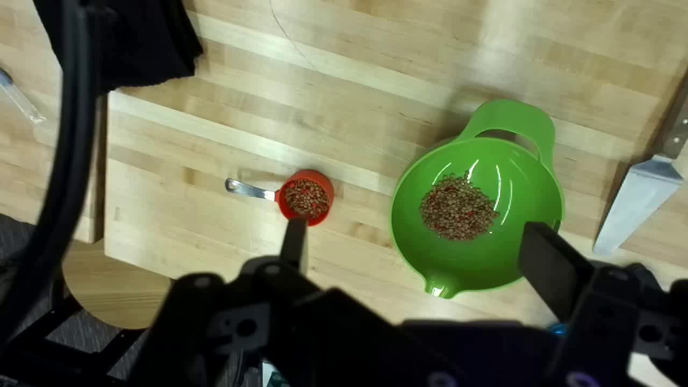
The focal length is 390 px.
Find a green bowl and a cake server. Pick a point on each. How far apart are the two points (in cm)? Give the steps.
Green bowl: pixel (484, 261), depth ≈ 50.4 cm
Cake server: pixel (639, 199), depth ≈ 47.2 cm
Difference across the image ≈ 19.2 cm
Depth difference = 50.4 - 47.2 = 3.2 cm
Straight-line distance = √(difference across the image² + depth difference²) = √(19.2² + 3.2²) = 19.5 cm
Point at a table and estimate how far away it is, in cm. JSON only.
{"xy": [349, 128], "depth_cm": 51.2}
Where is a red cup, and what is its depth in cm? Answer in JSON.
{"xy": [307, 176], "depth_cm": 51.1}
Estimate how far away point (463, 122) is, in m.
0.49
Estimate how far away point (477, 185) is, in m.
0.50
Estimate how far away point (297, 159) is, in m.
0.54
